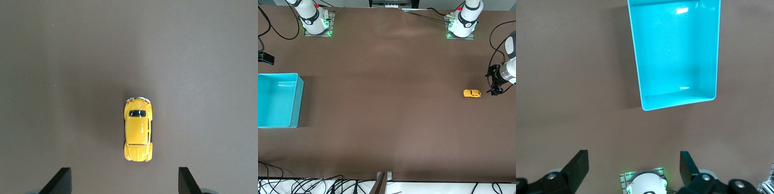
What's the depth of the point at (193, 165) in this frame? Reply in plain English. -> The depth at the point at (193, 165) is 30.3 centimetres.
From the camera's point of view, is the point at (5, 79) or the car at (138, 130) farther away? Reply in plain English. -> Of the car at (138, 130) and the point at (5, 79), the one with the larger depth is the point at (5, 79).
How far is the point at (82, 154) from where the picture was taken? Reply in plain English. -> Along the camera's viewing axis, the point at (82, 154) is 32.9 centimetres out.
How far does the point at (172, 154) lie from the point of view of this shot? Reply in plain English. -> The point at (172, 154) appears at a camera distance of 30.7 centimetres.
